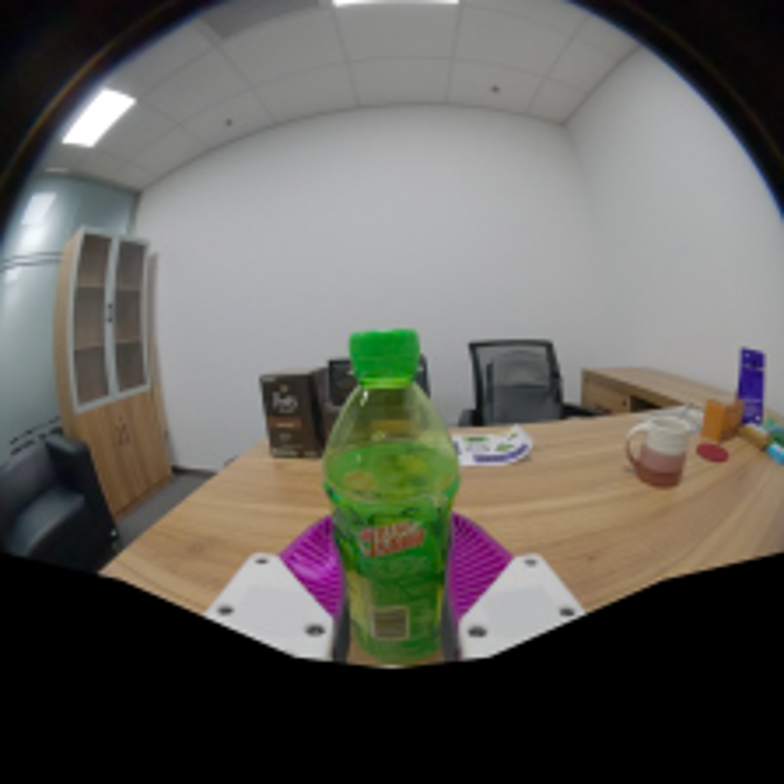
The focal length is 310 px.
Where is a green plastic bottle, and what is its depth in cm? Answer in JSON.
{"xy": [390, 491], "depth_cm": 9.2}
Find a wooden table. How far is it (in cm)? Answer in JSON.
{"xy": [596, 519], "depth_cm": 25.5}
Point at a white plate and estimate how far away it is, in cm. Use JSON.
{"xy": [495, 446], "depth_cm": 49.5}
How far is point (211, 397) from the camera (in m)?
1.802
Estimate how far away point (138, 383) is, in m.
1.648
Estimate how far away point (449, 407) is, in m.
1.727
